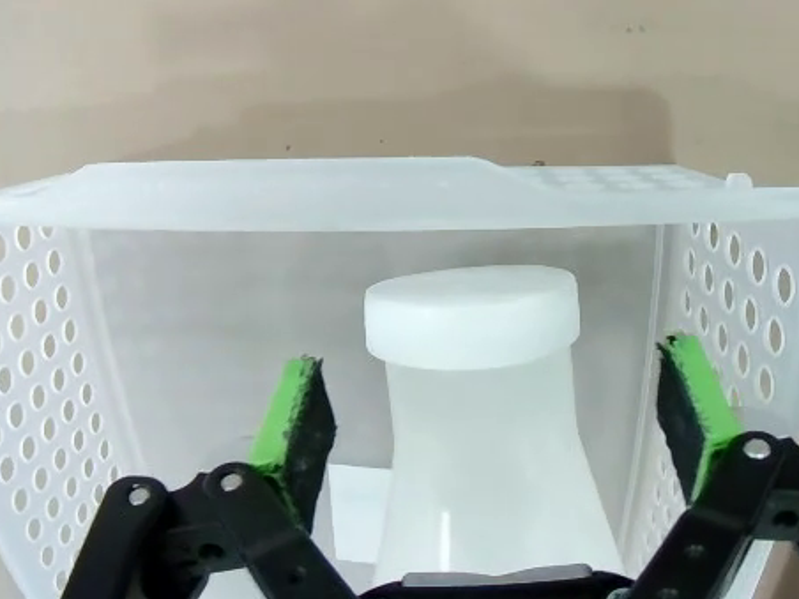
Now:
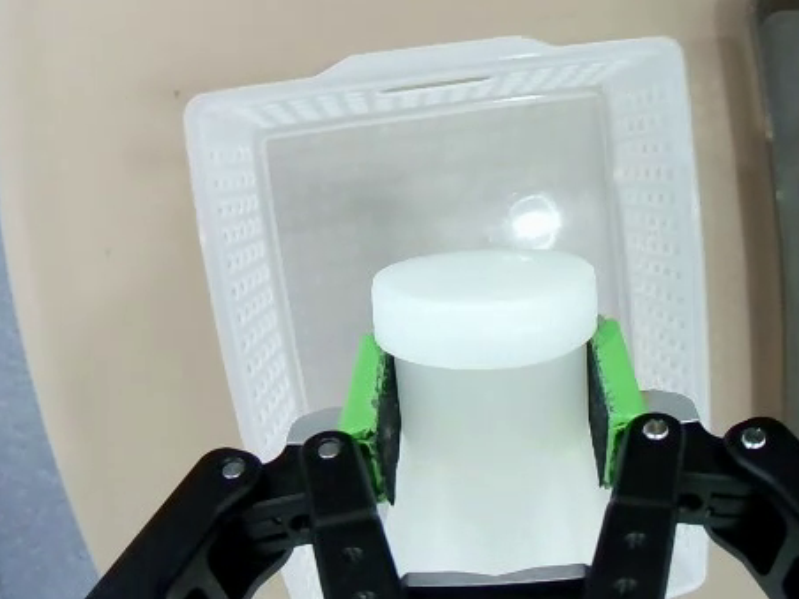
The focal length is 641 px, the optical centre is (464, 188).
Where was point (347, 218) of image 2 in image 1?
[202, 325]
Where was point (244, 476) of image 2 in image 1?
on the gripper
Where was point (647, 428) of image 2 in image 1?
on the gripper
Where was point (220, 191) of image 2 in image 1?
out of view
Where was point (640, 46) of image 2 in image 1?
[775, 197]
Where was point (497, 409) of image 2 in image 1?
moved
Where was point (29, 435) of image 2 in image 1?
hidden
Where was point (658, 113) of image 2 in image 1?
[767, 312]
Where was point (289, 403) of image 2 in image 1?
hidden
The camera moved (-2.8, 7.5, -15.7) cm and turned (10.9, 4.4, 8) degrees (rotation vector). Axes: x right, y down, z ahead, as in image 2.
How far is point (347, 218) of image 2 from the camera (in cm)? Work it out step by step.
Match in image 1: (202, 325)
Lens distortion: too large to triangulate
Depth ~ 32.8 cm
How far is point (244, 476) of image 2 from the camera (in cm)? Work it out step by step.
Match in image 1: it moves with the camera, so can't triangulate
Depth ~ 9.8 cm
